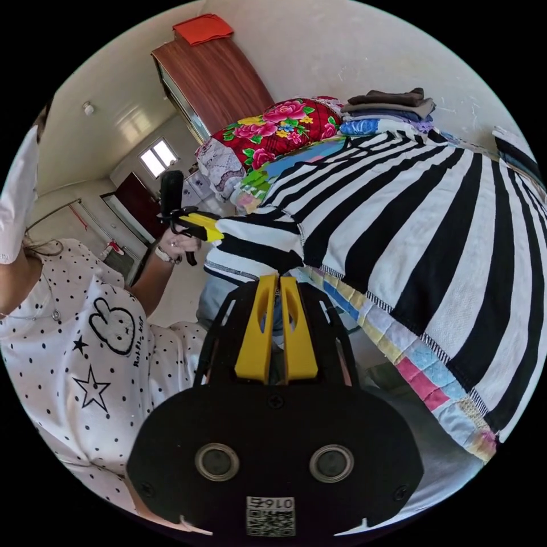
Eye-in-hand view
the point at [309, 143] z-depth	28.6 in
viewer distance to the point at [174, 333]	13.3 in
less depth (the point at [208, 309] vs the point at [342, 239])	the point at [342, 239]
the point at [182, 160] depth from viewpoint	131.8 in
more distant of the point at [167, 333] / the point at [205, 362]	the point at [167, 333]
